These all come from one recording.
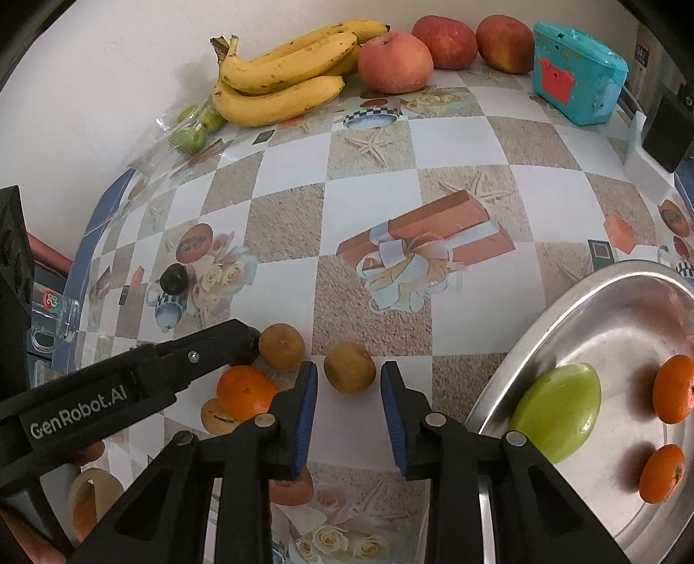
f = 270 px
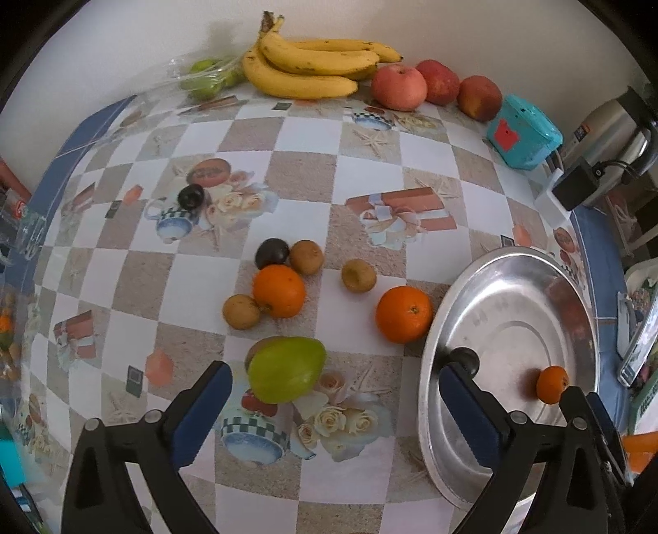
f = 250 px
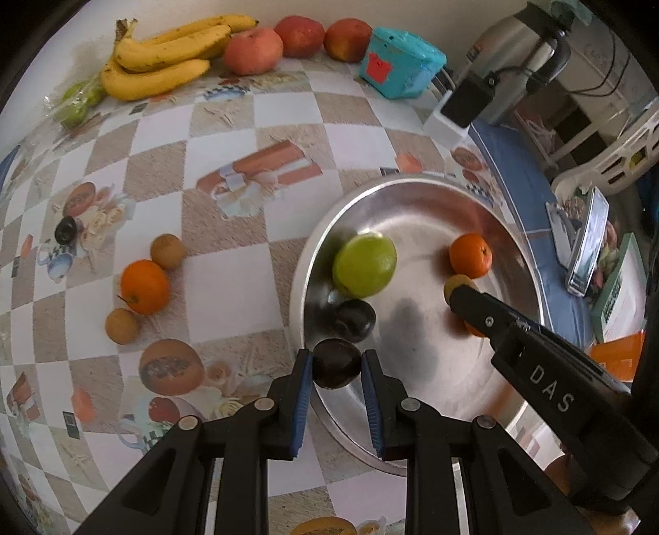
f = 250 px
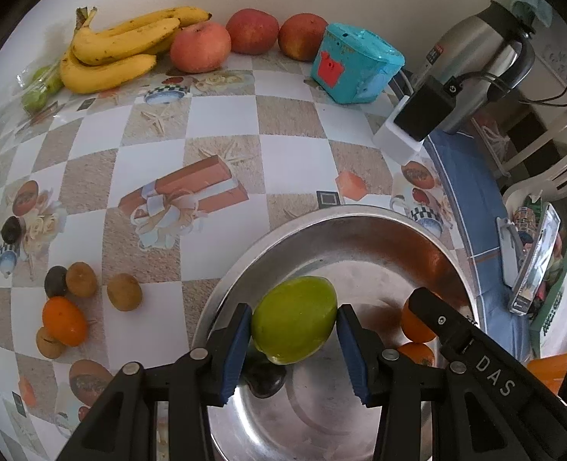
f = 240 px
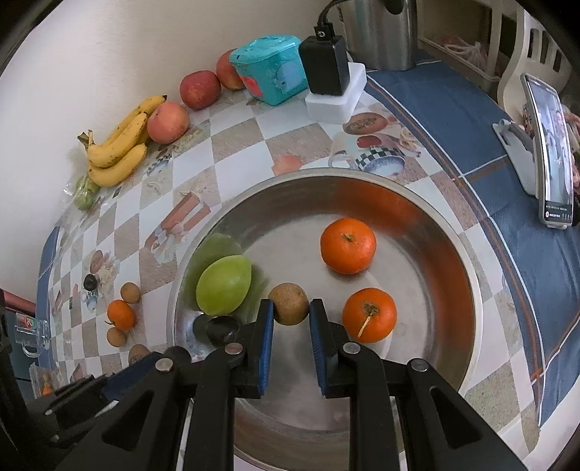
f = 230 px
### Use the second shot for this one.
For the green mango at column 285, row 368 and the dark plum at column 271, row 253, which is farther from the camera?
The dark plum

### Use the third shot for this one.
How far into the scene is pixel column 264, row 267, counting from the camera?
174 millimetres

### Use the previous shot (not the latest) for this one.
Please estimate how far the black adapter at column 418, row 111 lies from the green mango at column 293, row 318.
222 millimetres

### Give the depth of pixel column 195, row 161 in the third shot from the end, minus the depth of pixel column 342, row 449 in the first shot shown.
53 millimetres

